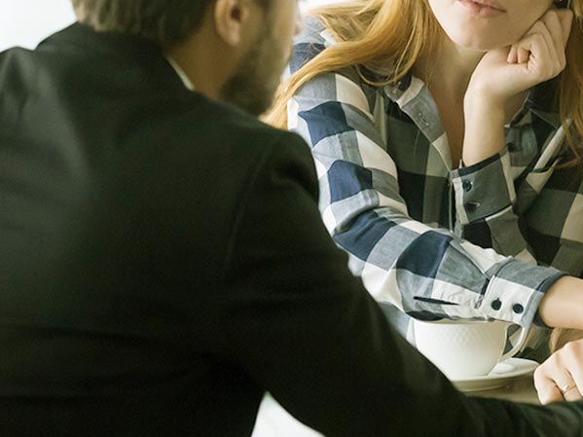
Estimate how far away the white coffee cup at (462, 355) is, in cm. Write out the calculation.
Opposite edges: (413, 339), (526, 341)
Actual size ≈ 8.9 cm
Apparent size = √((526 - 413)² + (341 - 339)²) = 113 px
Focal length ≈ 3410 px
Depth = focal length × actual size / apparent size = 3410 × 8.9 / 113 = 268.6 cm
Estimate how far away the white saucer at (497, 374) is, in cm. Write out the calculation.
Opposite edges: (462, 391), (536, 362)
Actual size ≈ 6.3 cm
Apparent size = √((536 - 462)² + (391 - 362)²) = 79 px
Depth = focal length × actual size / apparent size = 3410 × 6.3 / 79 = 271.9 cm
